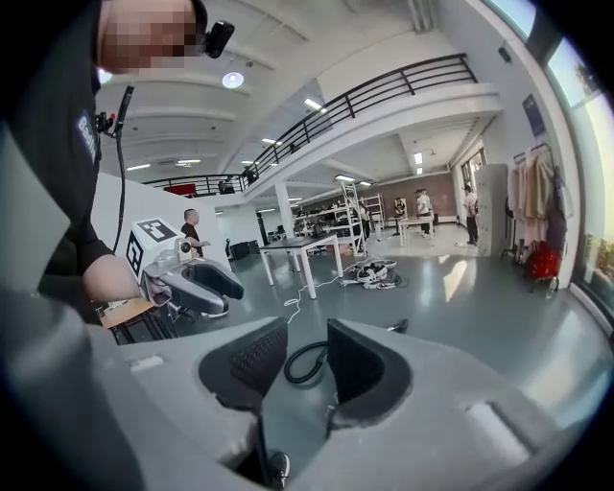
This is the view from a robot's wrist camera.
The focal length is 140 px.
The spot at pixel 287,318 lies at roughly 1.5 metres from the camera.
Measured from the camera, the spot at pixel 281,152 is 4.0 metres away.
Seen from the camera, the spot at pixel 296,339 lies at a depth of 1.2 metres.
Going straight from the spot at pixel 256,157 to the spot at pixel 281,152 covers 4.0 metres.
